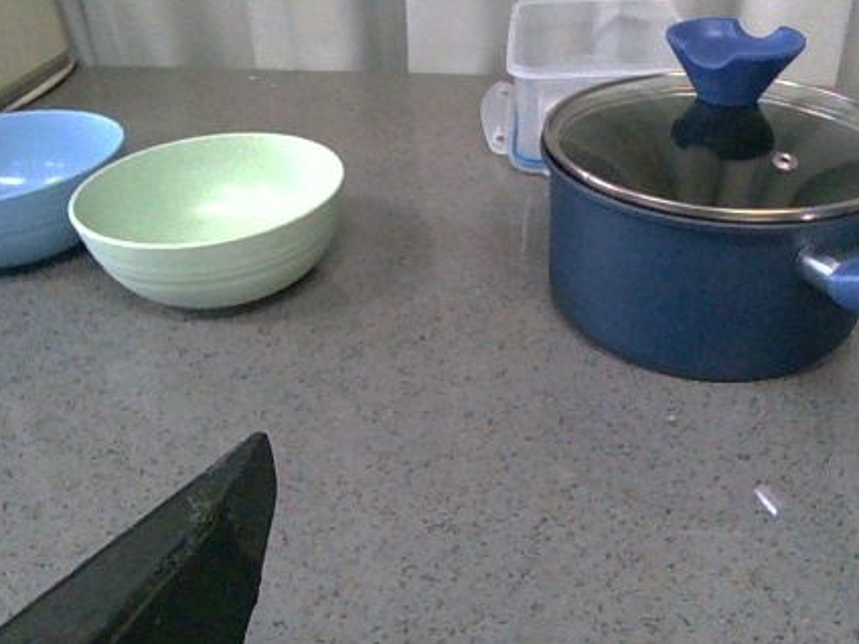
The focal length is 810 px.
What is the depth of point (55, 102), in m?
0.699
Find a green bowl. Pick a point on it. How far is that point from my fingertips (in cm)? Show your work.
Where the fingertips would meet: pixel (588, 456), depth ≈ 10.0 cm
Green bowl: pixel (203, 223), depth ≈ 47.3 cm
Forward = object depth − fingertip depth = 47.3 − 10.0 = 37.3 cm
Right of the fingertips ≈ -19.7 cm
Down from the fingertips ≈ -5.3 cm
Distance = √(forward² + right² + down²) = √(37.3² + (-19.7)² + (-5.3)²) = 42.5 cm
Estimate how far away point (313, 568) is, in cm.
28.1
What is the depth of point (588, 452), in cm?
33.0
